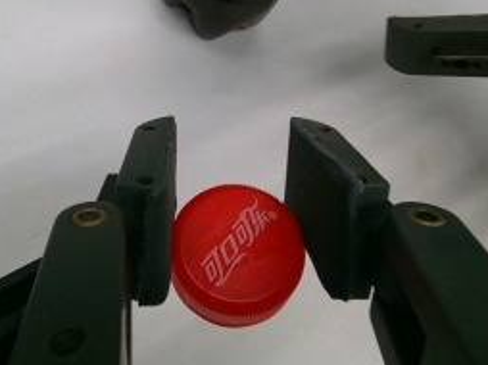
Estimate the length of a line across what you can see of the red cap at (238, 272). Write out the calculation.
Real size ≈ 3.0 cm
Edge pixels: (238, 185), (238, 325)
Size in pixels = 325 - 185 = 140 px
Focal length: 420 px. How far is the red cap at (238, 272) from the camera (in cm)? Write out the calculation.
Distance = focal length * real size / size in pixels = 420 * 3.0 / 140 = 9.0 cm
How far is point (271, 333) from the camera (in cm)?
17.9
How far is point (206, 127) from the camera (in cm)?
20.3
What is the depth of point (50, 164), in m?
0.172
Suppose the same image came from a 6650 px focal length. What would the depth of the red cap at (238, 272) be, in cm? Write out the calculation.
Distance = focal length * real size / size in pixels = 6650 * 3.0 / 140 = 142.5 cm
